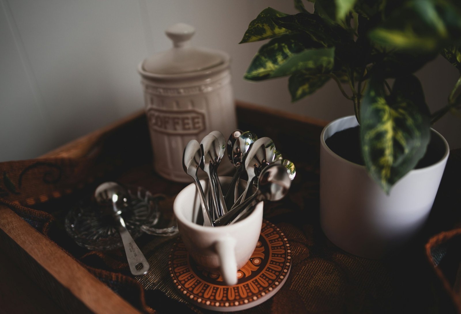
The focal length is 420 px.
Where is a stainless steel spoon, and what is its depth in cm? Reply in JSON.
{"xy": [115, 209], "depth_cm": 48.7}
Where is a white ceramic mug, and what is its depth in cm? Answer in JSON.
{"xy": [219, 238], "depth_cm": 34.8}
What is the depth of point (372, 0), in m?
0.33
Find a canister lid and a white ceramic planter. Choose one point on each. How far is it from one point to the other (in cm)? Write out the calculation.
Canister lid: pixel (182, 54), depth ≈ 51.6 cm
White ceramic planter: pixel (370, 203), depth ≈ 37.6 cm
Gap across the image ≈ 24.6 cm
Depth gap = 51.6 − 37.6 = 14.0 cm
Total distance = √(gap across the image² + depth gap²) = √(24.6² + 14.0²) = 28.3 cm
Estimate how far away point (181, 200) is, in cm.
39.1
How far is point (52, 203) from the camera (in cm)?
50.7
